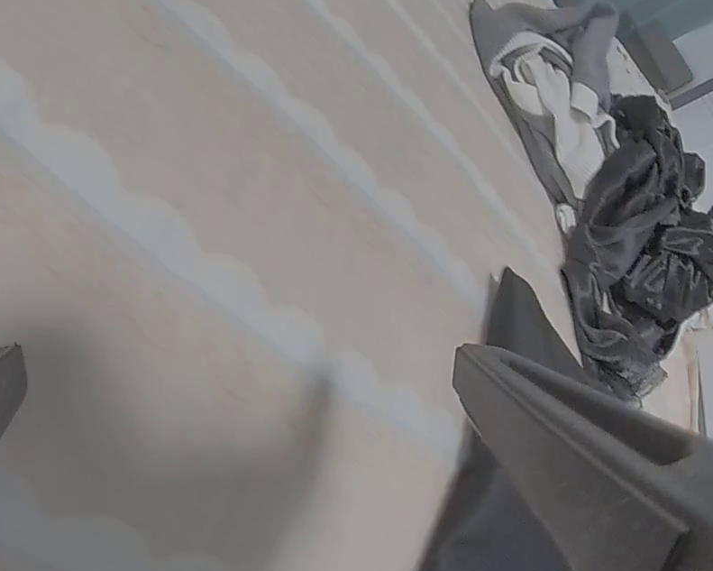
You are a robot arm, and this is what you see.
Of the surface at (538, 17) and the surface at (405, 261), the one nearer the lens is the surface at (405, 261).
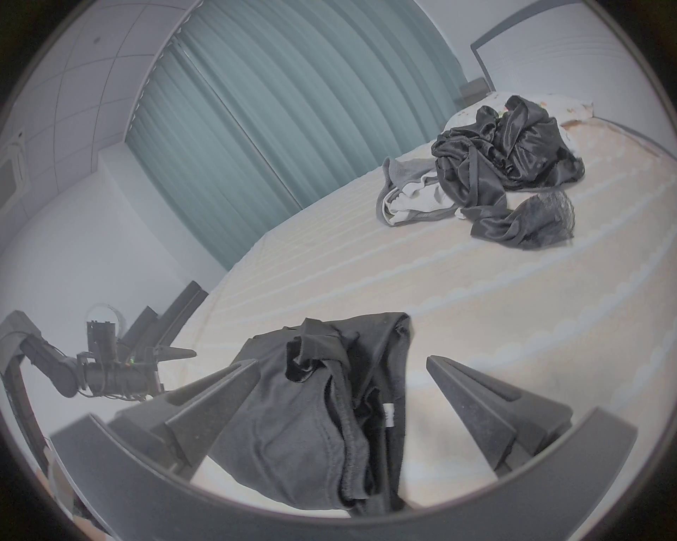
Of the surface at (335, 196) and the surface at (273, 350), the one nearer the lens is the surface at (273, 350).
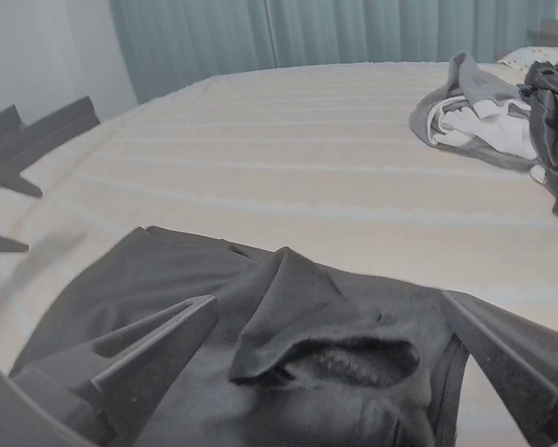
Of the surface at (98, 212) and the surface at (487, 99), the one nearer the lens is the surface at (487, 99).
